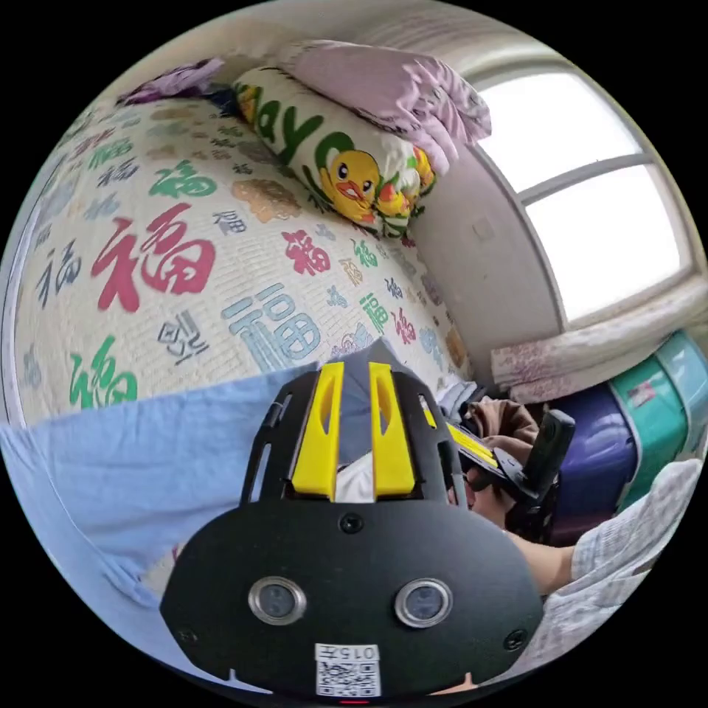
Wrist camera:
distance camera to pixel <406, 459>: 6.9cm
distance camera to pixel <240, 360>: 34.7cm
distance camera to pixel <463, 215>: 82.3cm
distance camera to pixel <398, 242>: 90.7cm
